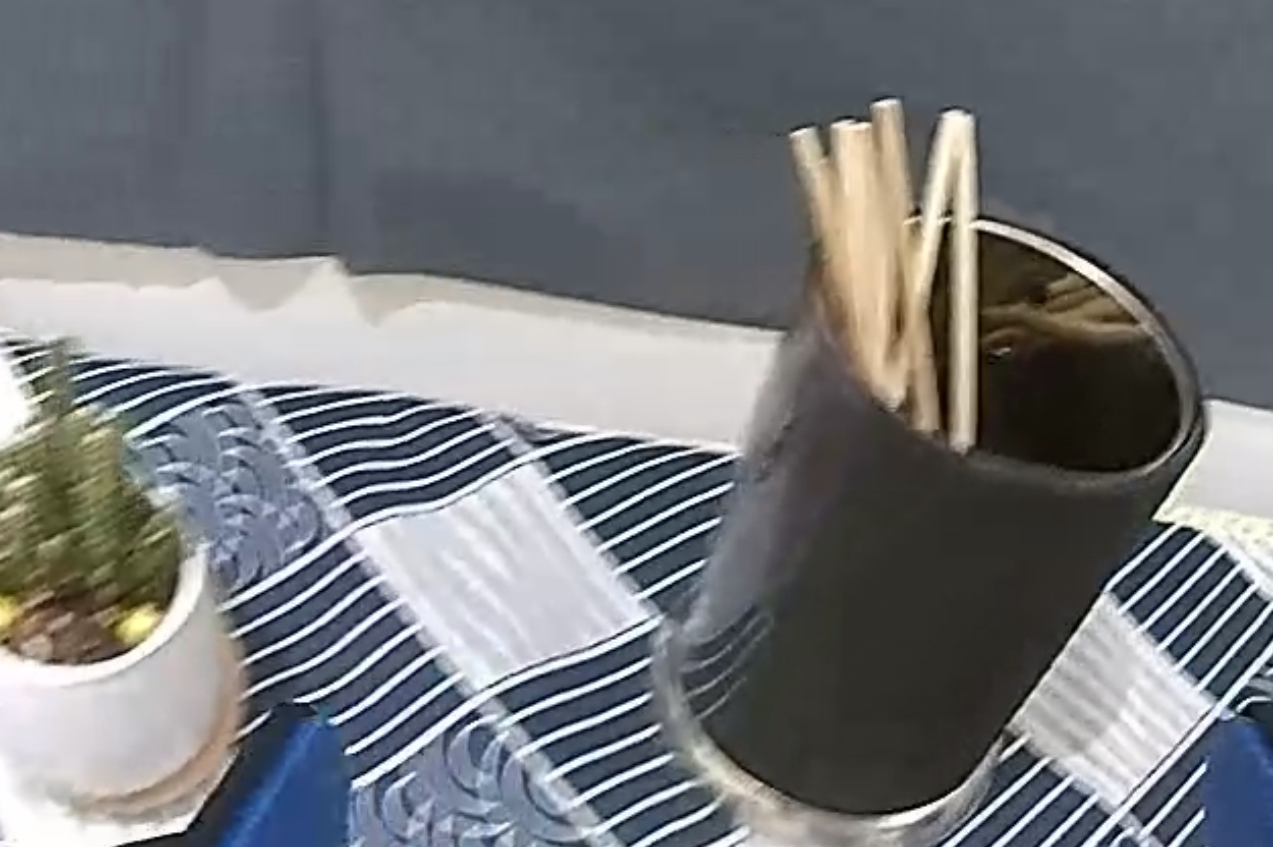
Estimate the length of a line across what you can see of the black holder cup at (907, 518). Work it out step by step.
Physical size ≈ 19.1 cm
Opposite edges: (727, 804), (1075, 253)
Apparent size = √((1075 - 727)² + (804 - 253)²) = 652 px
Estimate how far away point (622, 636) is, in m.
0.401
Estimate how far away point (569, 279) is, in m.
0.496
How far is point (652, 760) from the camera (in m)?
0.368
